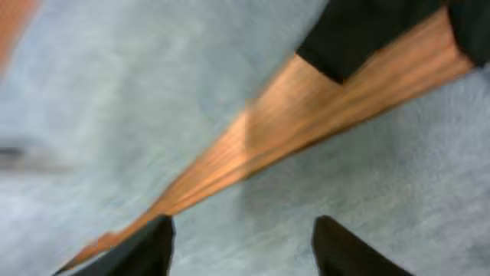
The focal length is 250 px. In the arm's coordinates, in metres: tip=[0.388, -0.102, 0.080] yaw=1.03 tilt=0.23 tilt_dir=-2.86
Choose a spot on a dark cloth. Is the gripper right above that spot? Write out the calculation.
Dark cloth: at (360, 31)
Spot straight below the gripper: (263, 154)
Offset right in the image ≈ 0.055 m
Offset up in the image ≈ 0.080 m
Image right, in the arm's axes = (cos(yaw), sin(yaw)) = (cos(1.03), sin(1.03)) = (0.515, 0.857)
Image up, in the arm's axes = (-sin(yaw), cos(yaw)) = (-0.857, 0.515)
Move = offset right × image right + offset up × image up = 0.055 × (0.515, 0.857) + 0.080 × (-0.857, 0.515) = (-0.040, 0.088) m
Goal = tip + move = (0.388, -0.102) + (-0.040, 0.088) = (0.348, -0.014) m
Length of the move = √((-0.040)² + 0.088²) = 0.097 m
Lined up (within 0.02 m)? 0.097 ≥ 0.02, so no
